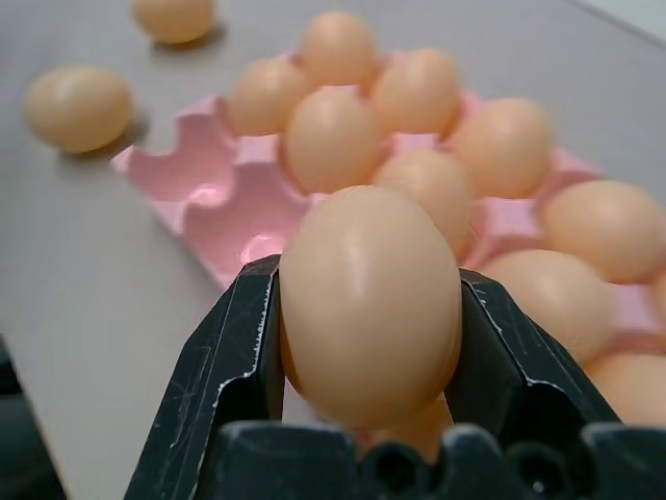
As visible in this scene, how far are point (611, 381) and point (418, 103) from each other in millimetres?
123

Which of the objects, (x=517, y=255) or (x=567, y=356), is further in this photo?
(x=517, y=255)

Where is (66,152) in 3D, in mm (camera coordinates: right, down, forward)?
(-138, -51, 215)

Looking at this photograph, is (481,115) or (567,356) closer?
(567,356)

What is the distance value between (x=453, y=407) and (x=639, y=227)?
0.111 m

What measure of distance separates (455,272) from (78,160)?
0.209 meters

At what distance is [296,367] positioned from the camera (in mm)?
75

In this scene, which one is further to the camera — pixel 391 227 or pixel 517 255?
pixel 517 255

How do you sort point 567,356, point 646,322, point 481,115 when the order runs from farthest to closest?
point 481,115
point 646,322
point 567,356

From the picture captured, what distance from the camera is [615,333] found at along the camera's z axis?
126 mm

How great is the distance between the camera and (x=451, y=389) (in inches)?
3.18

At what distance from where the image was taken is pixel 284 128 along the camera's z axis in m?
0.176

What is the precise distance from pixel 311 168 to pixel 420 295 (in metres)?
0.100

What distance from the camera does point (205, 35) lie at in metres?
0.271

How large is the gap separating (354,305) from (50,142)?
193 mm

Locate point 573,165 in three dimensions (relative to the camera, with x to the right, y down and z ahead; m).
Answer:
(0.097, -0.033, 0.160)

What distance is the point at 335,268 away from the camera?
2.87 inches

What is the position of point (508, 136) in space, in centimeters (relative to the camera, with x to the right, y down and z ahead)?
(7.0, -4.4, 15.8)

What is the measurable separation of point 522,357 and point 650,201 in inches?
4.83

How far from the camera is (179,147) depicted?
0.623 feet

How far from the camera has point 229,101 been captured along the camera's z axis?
0.614ft

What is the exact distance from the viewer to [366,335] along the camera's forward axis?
0.069 m

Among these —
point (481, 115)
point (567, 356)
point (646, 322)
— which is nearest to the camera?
point (567, 356)
